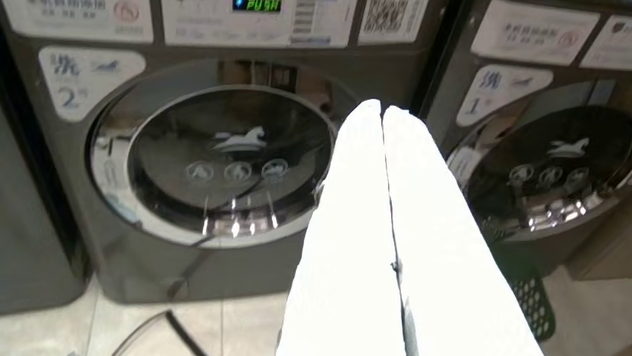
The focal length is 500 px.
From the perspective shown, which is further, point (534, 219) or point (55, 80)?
point (534, 219)

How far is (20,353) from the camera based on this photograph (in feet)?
4.16

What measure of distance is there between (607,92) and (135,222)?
98.5 centimetres

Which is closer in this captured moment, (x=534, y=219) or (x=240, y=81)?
(x=240, y=81)

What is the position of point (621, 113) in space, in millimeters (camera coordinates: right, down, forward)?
(625, -132, 989)

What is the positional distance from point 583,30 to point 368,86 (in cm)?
37.1

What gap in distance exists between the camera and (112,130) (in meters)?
0.87

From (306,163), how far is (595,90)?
58.0 cm

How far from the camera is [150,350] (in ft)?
4.29

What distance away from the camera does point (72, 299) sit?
1333 mm

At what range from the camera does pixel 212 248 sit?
1202 millimetres

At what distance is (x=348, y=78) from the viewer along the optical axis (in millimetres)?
859

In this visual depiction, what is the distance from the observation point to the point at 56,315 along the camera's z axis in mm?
1329

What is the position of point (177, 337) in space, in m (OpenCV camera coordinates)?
(-0.360, 0.414, 1.336)

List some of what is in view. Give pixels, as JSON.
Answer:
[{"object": "black cable", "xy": [196, 349]}]

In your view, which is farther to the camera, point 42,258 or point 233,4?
point 42,258

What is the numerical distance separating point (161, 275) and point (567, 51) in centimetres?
103.1

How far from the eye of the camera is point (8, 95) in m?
0.85
